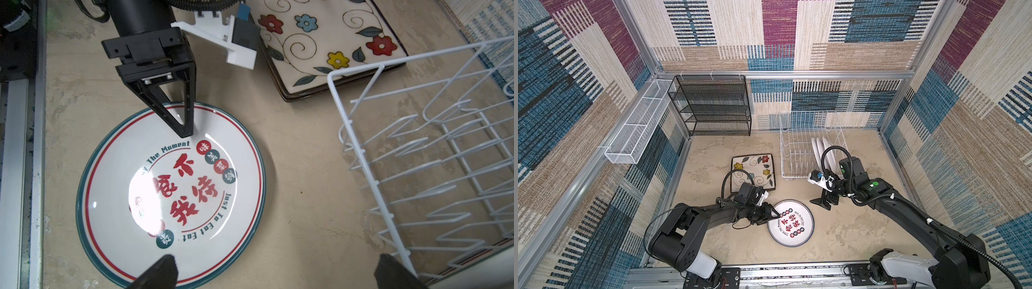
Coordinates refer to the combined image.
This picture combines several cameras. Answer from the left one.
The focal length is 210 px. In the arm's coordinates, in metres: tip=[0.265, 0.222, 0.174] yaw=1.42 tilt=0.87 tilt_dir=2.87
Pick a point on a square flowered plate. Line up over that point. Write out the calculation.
Square flowered plate: at (322, 28)
Spot straight below the gripper: (257, 255)
Offset right in the image ≈ 0.086 m
Offset up in the image ≈ 0.310 m
Image right, in the arm's axes = (cos(yaw), sin(yaw)) = (cos(1.42), sin(1.42)) = (0.150, 0.989)
Image up, in the arm's axes = (-sin(yaw), cos(yaw)) = (-0.989, 0.150)
Move = offset right × image right + offset up × image up = 0.086 × (0.150, 0.989) + 0.310 × (-0.989, 0.150) = (-0.294, 0.132) m
New position = tip + move = (0.265, 0.222) + (-0.294, 0.132) = (-0.029, 0.354) m
Distance to move = √((-0.294)² + 0.132²) = 0.322 m
Lined up before moving (within 0.02 m)? 0.322 ≥ 0.02, so no
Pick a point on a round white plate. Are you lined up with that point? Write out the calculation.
Round white plate: at (171, 193)
Spot straight below the gripper: (257, 255)
Offset right in the image ≈ -0.108 m
Offset up in the image ≈ 0.064 m
Image right, in the arm's axes = (cos(yaw), sin(yaw)) = (cos(1.42), sin(1.42)) = (0.150, 0.989)
Image up, in the arm's axes = (-sin(yaw), cos(yaw)) = (-0.989, 0.150)
Move = offset right × image right + offset up × image up = -0.108 × (0.150, 0.989) + 0.064 × (-0.989, 0.150) = (-0.079, -0.097) m
New position = tip + move = (0.265, 0.222) + (-0.079, -0.097) = (0.186, 0.125) m
Distance to move = √((-0.079)² + (-0.097)²) = 0.125 m
Lined up (within 0.02 m)? 0.125 ≥ 0.02, so no
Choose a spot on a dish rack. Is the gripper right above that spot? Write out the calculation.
Dish rack: at (462, 162)
Spot straight below the gripper: (257, 255)
Offset right in the image ≈ 0.313 m
Offset up in the image ≈ 0.125 m
Image right, in the arm's axes = (cos(yaw), sin(yaw)) = (cos(1.42), sin(1.42)) = (0.150, 0.989)
Image up, in the arm's axes = (-sin(yaw), cos(yaw)) = (-0.989, 0.150)
Move = offset right × image right + offset up × image up = 0.313 × (0.150, 0.989) + 0.125 × (-0.989, 0.150) = (-0.077, 0.328) m
New position = tip + move = (0.265, 0.222) + (-0.077, 0.328) = (0.188, 0.550) m
Distance to move = √((-0.077)² + 0.328²) = 0.337 m
Lined up (within 0.02 m)? 0.337 ≥ 0.02, so no
